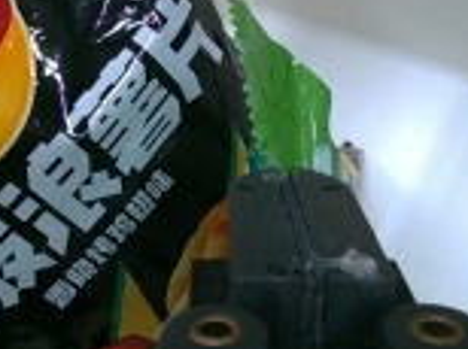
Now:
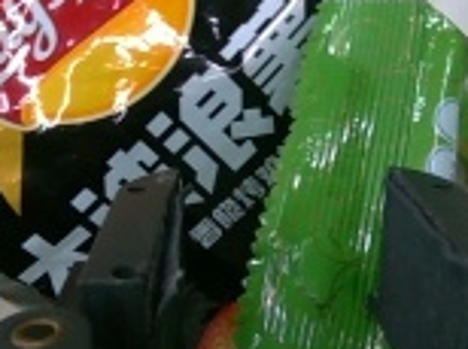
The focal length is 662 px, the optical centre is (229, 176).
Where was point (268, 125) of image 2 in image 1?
[116, 186]
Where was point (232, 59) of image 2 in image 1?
[78, 125]
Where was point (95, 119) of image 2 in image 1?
out of view
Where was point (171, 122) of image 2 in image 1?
[20, 192]
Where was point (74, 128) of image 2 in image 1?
out of view
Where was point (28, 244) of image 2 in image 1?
out of view
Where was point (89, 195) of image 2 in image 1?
out of view
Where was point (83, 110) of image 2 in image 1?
out of view
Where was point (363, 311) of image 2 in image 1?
out of view
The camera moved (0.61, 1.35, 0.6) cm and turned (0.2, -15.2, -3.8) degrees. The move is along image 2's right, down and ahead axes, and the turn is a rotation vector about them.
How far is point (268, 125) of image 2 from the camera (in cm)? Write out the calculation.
Match in image 1: (116, 186)
Lens distortion: small
With the camera's turn undone = (116, 186) rotated by (-0.2, 15.2, 3.8) degrees = (292, 187)
Parallax in y = 187 - 125 = 62 px
Pixels from centre = 187 - 176 = 11 px
Depth = (focal length * move down - pixels from centre * move ahead) / parallax = (662 * 1.35 - 11 * 0.6) / 62 = (893.7 - 6.6) / 62 = 887.1 / 62 = 14.3 cm
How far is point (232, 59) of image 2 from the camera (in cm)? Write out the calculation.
Match in image 1: (78, 125)
Lens distortion: small
With the camera's turn undone = (78, 125) rotated by (-0.2, 15.2, 3.8) degrees = (260, 125)
Parallax in y = 125 - 59 = 66 px
Pixels from centre = 125 - 176 = -51 px
Depth = (focal length * move down - pixels from centre * move ahead) / parallax = (662 * 1.35 - (-51) * 0.6) / 66 = (893.7 - (-30.6)) / 66 = 924.3 / 66 = 14.0 cm
